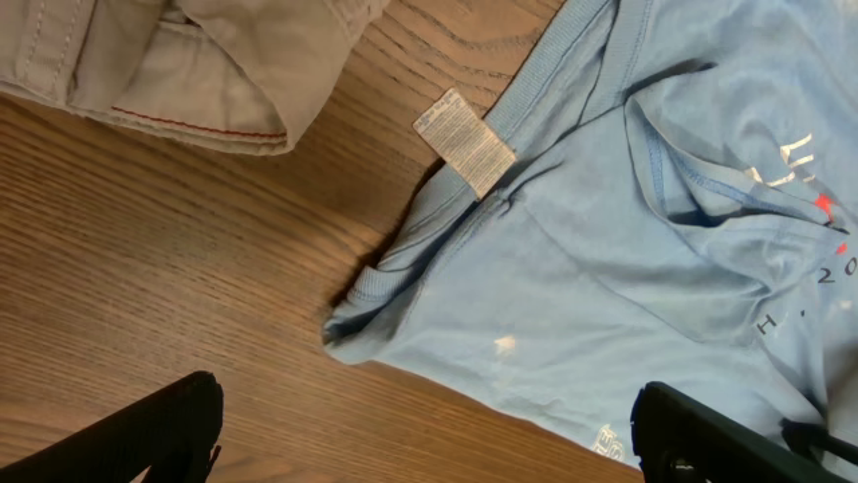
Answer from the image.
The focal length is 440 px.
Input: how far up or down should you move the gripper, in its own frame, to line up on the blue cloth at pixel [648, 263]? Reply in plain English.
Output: The up/down offset of the blue cloth at pixel [648, 263] from the tool axis, in the gripper's frame, is 5 centimeters down.
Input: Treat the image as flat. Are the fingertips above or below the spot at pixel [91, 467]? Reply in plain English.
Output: In the image, the fingertips are above the spot at pixel [91, 467].
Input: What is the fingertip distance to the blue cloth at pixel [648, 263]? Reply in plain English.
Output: Right now, the blue cloth at pixel [648, 263] is 21 centimeters from the gripper tips.
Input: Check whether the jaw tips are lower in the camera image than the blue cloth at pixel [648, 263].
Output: Yes.
